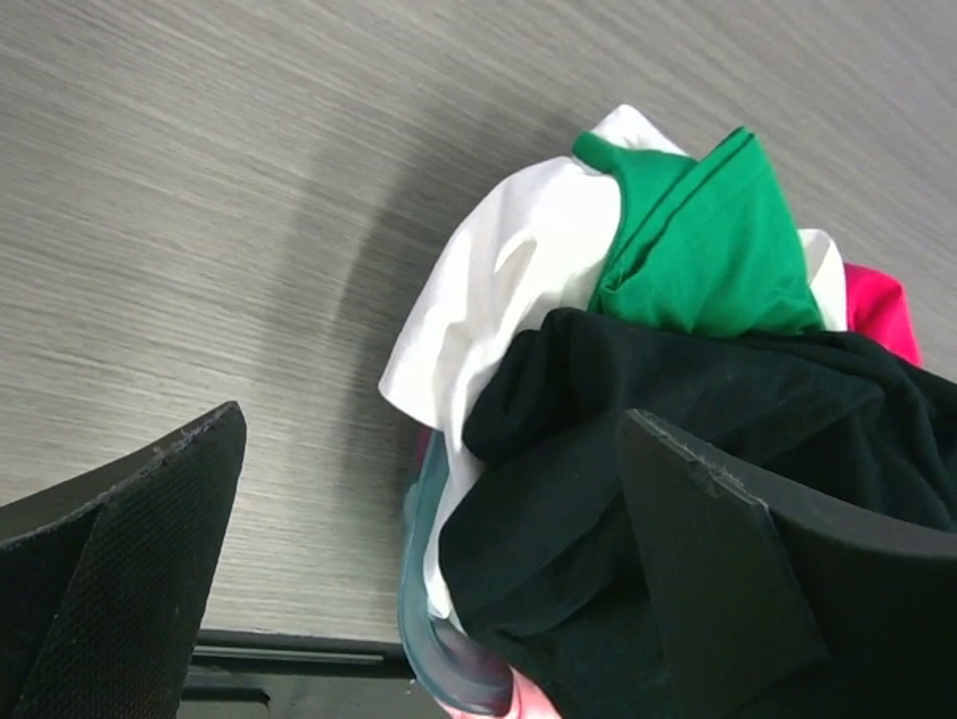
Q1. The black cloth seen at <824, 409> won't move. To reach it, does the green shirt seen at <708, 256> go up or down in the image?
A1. Down.

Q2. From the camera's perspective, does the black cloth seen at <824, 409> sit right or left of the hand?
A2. Right.

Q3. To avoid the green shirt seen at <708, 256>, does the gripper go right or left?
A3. Left.

